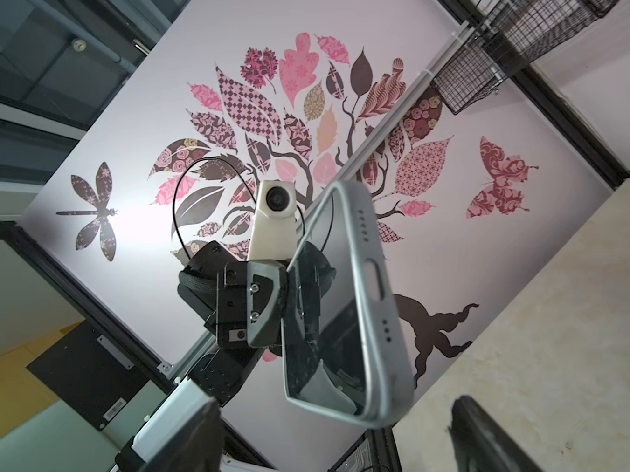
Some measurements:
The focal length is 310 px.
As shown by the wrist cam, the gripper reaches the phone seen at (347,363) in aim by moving up.
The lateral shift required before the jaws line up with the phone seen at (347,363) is 2 mm right.
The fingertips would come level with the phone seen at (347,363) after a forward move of 8 mm.
